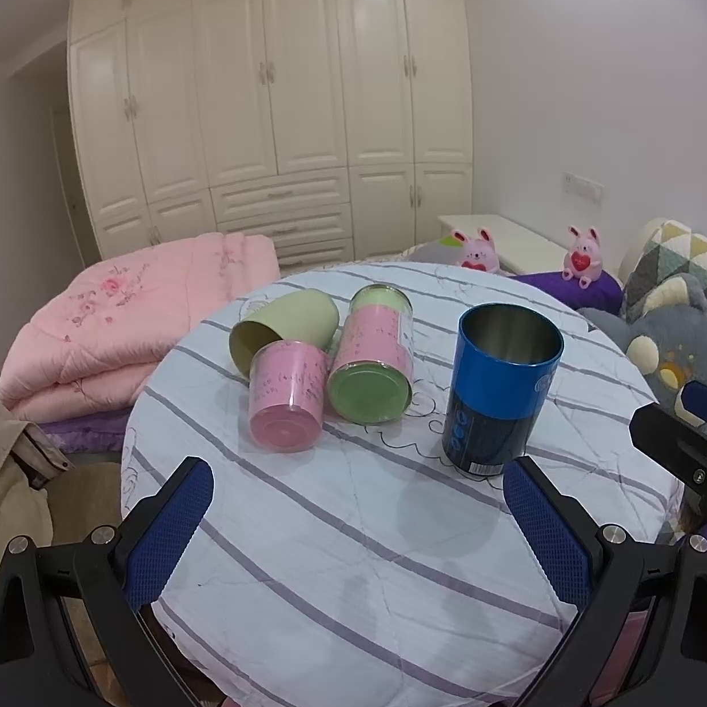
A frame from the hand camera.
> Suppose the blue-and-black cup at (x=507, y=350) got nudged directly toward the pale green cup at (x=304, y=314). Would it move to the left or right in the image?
left
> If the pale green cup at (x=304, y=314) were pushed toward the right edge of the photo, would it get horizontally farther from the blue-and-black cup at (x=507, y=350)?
no
